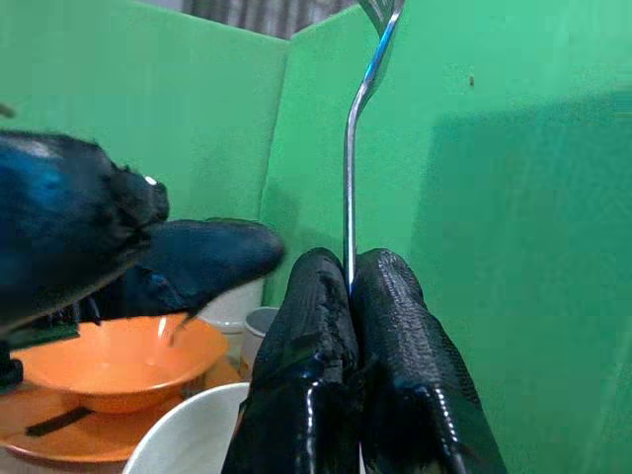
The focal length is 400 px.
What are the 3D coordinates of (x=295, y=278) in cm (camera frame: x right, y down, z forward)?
(-0.4, 0.9, 7.7)

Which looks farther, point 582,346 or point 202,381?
point 202,381

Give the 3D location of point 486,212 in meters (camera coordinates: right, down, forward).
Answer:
(0.127, -0.014, 0.298)

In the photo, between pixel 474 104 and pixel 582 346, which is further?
pixel 474 104

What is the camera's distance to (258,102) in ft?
2.122

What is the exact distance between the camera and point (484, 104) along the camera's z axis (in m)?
0.306

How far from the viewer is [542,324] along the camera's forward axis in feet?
0.845

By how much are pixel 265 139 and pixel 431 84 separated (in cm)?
35.3

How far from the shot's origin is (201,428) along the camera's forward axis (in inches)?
10.30

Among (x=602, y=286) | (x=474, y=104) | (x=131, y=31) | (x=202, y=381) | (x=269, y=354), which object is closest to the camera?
(x=269, y=354)

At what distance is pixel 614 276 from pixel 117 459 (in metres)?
0.366

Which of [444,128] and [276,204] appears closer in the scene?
[444,128]

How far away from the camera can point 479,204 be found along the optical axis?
0.304 meters

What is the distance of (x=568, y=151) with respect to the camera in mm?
251

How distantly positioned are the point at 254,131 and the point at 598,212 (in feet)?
1.697

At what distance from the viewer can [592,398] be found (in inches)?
9.11

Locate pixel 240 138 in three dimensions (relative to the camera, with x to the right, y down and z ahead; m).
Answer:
(-0.123, -0.150, 0.644)

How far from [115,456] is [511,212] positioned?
0.350 meters

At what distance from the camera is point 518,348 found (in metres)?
0.270

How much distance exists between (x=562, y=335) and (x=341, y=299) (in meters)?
0.237

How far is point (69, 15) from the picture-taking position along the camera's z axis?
53.7 cm

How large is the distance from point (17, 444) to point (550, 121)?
18.10 inches

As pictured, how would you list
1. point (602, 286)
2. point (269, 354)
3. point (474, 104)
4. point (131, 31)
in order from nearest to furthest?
point (269, 354)
point (602, 286)
point (474, 104)
point (131, 31)
